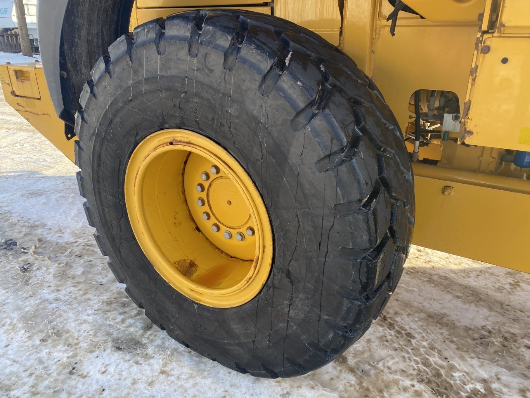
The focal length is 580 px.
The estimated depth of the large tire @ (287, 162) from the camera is 211 cm.
